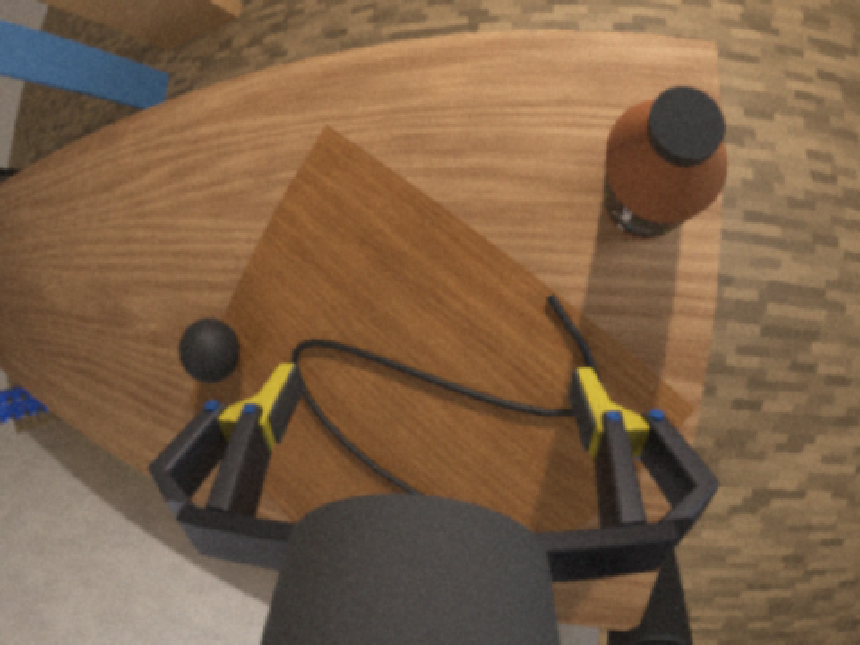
| pre-approach fingertip alignment for the bottle located at (x=656, y=180) | Right by 0.09 meters, up by 0.07 meters |
| gripper lateral delta to the ball located at (x=208, y=350) | Left by 0.23 meters |
| end effector centering move for point (x=361, y=81) | Left by 0.08 meters, up by 0.12 meters |
